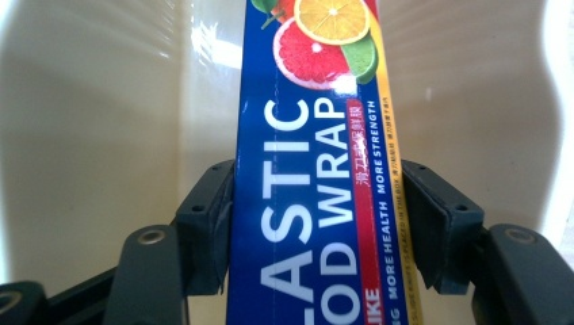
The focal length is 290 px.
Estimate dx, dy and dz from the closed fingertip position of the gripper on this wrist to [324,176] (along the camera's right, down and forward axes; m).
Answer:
(0.002, -0.003, -0.025)

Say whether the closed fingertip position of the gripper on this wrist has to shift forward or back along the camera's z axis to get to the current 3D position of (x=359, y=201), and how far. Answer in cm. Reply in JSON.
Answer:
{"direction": "back", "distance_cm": 2.7}

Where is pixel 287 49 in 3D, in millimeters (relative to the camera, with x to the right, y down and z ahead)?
(0, -41, 107)

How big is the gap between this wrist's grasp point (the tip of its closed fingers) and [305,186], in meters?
0.027

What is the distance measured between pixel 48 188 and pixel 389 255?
107mm

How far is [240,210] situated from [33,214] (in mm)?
63

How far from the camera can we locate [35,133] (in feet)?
0.281

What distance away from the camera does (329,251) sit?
0.268 feet

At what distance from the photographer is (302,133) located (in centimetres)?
9.3

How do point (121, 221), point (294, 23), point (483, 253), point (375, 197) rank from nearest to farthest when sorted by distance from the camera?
point (483, 253) < point (375, 197) < point (294, 23) < point (121, 221)

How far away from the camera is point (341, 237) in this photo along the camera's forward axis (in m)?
0.083

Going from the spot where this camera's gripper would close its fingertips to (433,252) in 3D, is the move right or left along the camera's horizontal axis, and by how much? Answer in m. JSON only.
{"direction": "right", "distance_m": 0.029}

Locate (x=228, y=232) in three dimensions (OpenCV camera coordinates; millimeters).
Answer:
(-17, 19, 82)

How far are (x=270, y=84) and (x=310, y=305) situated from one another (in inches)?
2.68

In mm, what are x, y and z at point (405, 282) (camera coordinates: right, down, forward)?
(32, 33, 80)

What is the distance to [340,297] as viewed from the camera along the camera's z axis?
0.078 meters

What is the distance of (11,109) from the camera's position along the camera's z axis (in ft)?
0.253

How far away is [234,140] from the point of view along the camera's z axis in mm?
229

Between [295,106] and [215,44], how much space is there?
0.477 feet

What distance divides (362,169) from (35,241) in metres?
0.102

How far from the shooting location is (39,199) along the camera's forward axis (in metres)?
0.089

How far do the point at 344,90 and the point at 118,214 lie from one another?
0.400 feet

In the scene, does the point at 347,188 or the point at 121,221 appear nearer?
the point at 347,188

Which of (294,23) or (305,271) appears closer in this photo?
(305,271)

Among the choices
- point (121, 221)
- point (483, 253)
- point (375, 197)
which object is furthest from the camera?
point (121, 221)

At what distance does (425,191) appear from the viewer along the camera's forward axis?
81 millimetres

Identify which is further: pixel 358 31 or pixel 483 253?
pixel 358 31
